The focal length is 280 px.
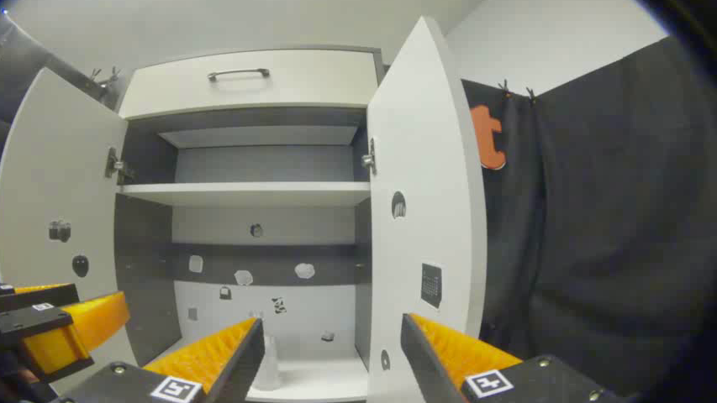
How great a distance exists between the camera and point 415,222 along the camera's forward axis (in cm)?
27.9

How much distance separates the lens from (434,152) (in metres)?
0.233

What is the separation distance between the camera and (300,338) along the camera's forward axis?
665mm

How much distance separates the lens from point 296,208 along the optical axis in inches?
28.06

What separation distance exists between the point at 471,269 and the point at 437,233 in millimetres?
60

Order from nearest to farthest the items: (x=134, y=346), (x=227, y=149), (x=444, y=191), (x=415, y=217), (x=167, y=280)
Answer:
(x=444, y=191)
(x=415, y=217)
(x=134, y=346)
(x=167, y=280)
(x=227, y=149)

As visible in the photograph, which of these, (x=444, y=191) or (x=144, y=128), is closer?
(x=444, y=191)

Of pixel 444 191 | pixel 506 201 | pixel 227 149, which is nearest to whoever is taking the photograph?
pixel 444 191

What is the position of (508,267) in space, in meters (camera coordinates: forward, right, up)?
(0.862, 0.557, -0.266)

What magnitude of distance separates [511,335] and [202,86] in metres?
1.372

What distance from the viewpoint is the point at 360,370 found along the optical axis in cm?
55.0

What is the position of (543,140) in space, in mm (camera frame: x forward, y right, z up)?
(921, 783, 289)

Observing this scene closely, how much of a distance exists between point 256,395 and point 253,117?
659 mm

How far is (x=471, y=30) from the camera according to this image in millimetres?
1511

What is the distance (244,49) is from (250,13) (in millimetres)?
1534

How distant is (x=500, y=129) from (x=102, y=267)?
125.7 centimetres

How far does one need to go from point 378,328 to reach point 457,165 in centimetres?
33.5

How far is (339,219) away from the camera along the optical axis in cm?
73.1

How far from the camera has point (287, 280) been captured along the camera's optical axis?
0.684 m

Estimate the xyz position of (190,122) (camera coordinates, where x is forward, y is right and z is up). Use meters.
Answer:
(0.444, -0.331, 0.185)

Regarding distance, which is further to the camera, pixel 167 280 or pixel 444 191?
pixel 167 280

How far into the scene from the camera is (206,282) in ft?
2.055

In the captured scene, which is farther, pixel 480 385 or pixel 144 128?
pixel 144 128
